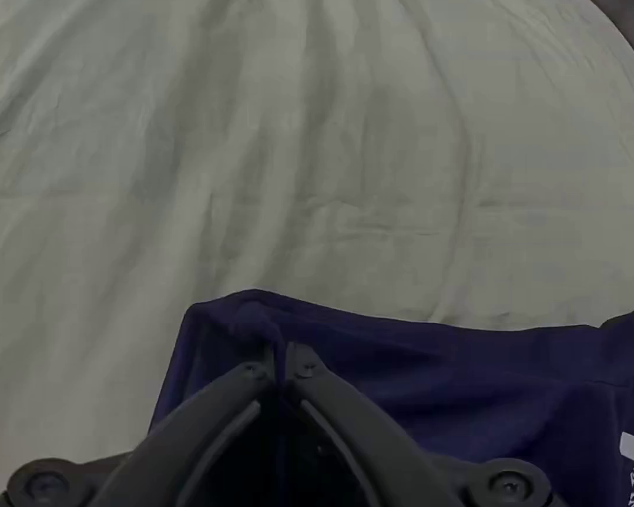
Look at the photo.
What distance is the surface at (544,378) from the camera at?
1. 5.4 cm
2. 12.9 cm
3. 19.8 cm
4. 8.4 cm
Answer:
2
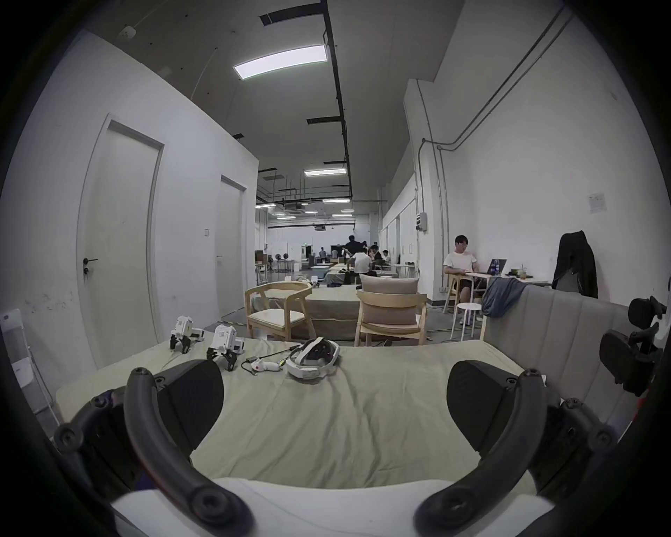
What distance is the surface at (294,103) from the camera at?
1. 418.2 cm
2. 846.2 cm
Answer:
1
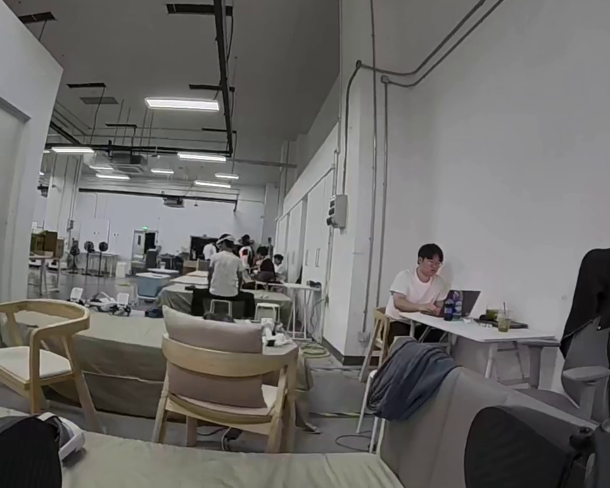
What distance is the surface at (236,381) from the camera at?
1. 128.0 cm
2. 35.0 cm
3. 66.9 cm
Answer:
1
